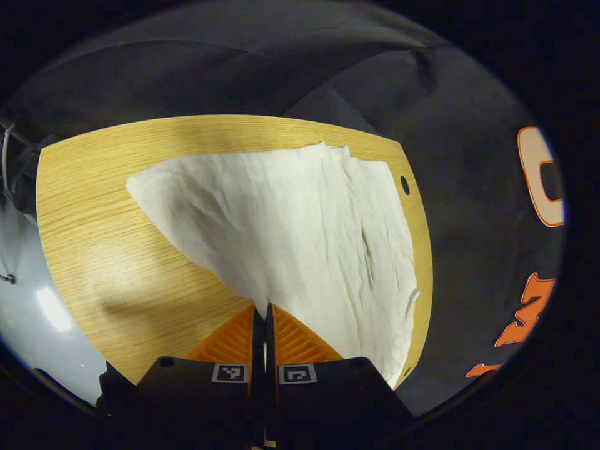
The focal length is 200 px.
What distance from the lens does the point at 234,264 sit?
0.523ft

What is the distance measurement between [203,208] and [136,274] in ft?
0.274

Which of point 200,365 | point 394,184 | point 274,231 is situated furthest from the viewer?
point 394,184

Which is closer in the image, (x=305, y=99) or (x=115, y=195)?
(x=115, y=195)

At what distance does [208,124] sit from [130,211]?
0.409 ft

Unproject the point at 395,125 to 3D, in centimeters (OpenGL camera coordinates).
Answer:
(32.9, 36.0, -52.3)

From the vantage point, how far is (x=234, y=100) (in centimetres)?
43.6

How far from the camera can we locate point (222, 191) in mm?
163

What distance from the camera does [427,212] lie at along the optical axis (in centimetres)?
58.7

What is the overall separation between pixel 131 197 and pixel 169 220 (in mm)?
40

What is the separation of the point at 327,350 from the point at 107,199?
0.190m

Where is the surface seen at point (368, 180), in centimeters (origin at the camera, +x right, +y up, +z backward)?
(12.1, 8.7, -32.5)

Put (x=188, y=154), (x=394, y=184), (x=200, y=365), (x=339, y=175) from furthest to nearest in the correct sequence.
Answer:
(x=394, y=184) > (x=339, y=175) > (x=188, y=154) > (x=200, y=365)

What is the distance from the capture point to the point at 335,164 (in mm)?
270

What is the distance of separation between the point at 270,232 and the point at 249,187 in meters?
0.054

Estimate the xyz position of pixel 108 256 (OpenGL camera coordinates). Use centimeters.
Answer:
(-14.0, -2.7, -9.5)

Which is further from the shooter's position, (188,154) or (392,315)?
(392,315)

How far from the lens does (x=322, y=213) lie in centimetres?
23.9

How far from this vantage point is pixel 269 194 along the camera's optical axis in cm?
19.8

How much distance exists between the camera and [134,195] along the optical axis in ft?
0.374

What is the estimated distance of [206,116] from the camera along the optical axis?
164mm

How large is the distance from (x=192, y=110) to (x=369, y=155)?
0.489 metres

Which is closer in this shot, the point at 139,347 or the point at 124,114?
the point at 139,347
